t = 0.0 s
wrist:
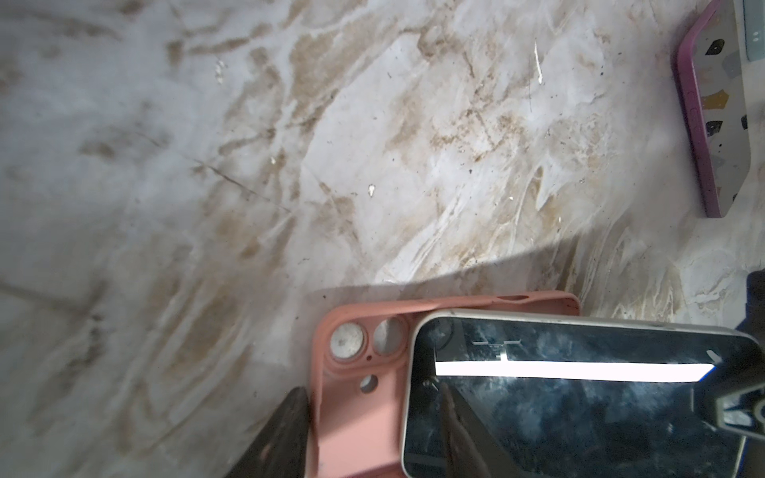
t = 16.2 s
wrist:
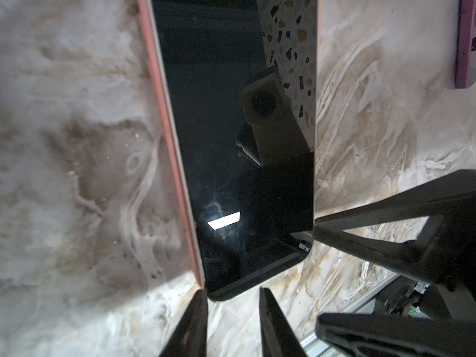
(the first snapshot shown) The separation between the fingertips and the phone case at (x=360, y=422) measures 17 mm.
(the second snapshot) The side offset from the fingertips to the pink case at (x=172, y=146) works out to 24 mm to the left.
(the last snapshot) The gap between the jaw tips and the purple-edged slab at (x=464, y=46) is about 256 mm.
